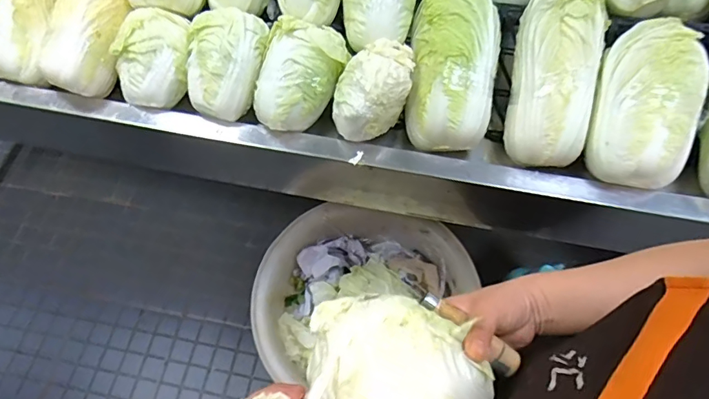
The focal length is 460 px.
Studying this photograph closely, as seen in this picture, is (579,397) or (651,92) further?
(651,92)

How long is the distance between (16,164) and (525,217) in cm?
153.5

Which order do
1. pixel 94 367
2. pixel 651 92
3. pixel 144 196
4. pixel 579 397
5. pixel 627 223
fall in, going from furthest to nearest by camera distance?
pixel 144 196
pixel 94 367
pixel 627 223
pixel 651 92
pixel 579 397

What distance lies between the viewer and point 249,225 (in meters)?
1.46

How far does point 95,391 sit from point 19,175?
0.73 m

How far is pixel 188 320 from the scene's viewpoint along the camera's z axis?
1328 mm

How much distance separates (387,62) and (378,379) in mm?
398

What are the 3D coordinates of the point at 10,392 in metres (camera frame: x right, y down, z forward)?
(-0.918, 0.515, 1.232)

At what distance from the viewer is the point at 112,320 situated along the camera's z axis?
1314mm

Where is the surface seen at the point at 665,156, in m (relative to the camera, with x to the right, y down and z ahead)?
(0.369, -0.051, 0.549)

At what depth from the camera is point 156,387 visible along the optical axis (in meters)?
1.25

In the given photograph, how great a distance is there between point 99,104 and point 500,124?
23.33 inches

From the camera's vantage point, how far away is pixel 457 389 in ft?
1.06

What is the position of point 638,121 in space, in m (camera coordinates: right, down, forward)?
(0.338, -0.093, 0.549)

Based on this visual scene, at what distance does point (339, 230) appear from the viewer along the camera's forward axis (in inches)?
44.32

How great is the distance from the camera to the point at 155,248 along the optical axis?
1408 millimetres

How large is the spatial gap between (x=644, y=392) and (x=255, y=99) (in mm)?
548

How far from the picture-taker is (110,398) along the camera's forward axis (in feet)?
4.05

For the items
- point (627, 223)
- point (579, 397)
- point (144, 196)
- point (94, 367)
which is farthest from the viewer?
point (144, 196)

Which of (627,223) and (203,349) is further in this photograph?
(203,349)

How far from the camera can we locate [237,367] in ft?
4.23

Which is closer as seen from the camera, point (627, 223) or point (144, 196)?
point (627, 223)

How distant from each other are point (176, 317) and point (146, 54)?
917 millimetres
